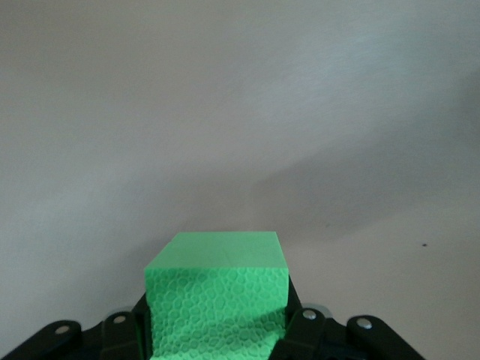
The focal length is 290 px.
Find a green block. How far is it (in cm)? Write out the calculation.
Position in the image: (217, 285)
Endpoints: (146, 295), (287, 295)
Span in the image = 287 - 146 = 141 px
Real span ≈ 5.9 cm
Distance = focal length × real span / span in the image = 290 × 5.9 / 141 = 12.1 cm
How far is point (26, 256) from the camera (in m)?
0.28
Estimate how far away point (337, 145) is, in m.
0.26
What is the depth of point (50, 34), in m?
0.25
